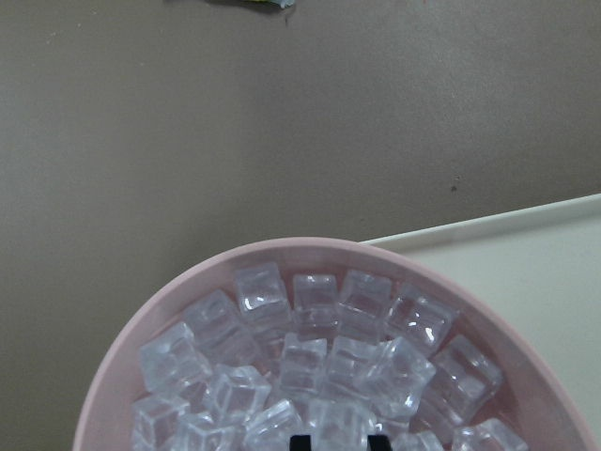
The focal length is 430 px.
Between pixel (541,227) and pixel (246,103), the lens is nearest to pixel (541,227).
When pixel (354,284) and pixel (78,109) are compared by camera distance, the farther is pixel (78,109).
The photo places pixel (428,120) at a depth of 0.26 m.
